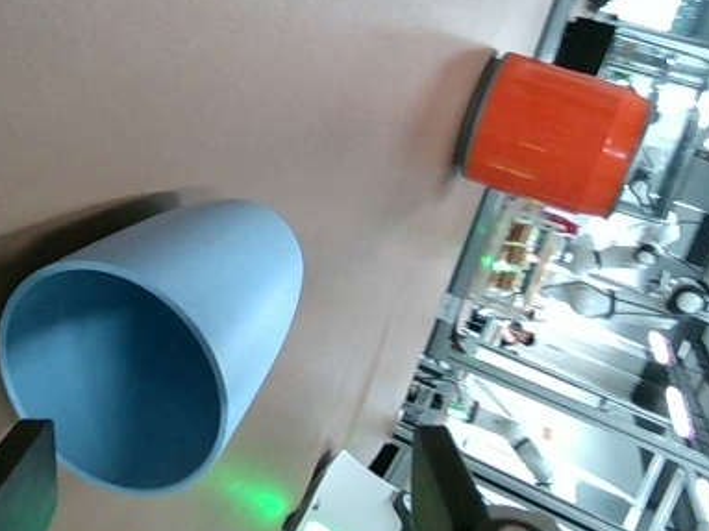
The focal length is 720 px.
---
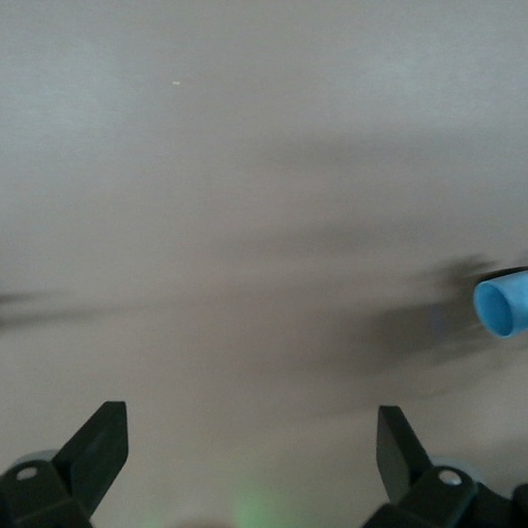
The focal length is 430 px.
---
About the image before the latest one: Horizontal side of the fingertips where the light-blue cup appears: left
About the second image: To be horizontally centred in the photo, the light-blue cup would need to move left.
